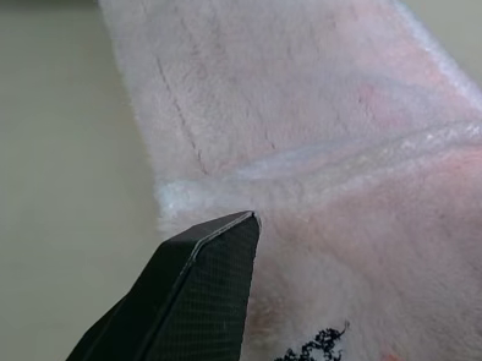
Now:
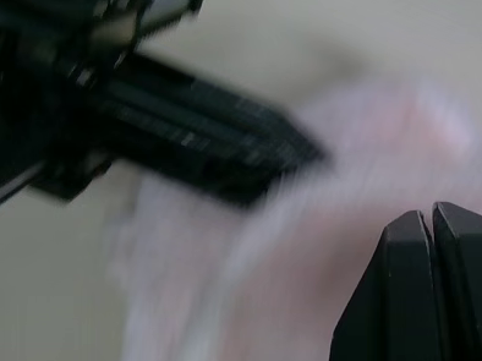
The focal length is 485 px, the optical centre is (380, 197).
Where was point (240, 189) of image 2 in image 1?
moved
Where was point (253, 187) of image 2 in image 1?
moved
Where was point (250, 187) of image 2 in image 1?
moved
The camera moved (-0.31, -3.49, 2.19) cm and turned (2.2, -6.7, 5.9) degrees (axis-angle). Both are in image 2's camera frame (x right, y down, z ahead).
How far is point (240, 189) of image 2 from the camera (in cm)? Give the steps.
In image 1: it moved, so can't triangulate
Depth by eye ~ 11.9 cm
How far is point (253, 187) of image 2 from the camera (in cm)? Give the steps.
In image 1: it moved, so can't triangulate
Depth by eye ~ 11.9 cm
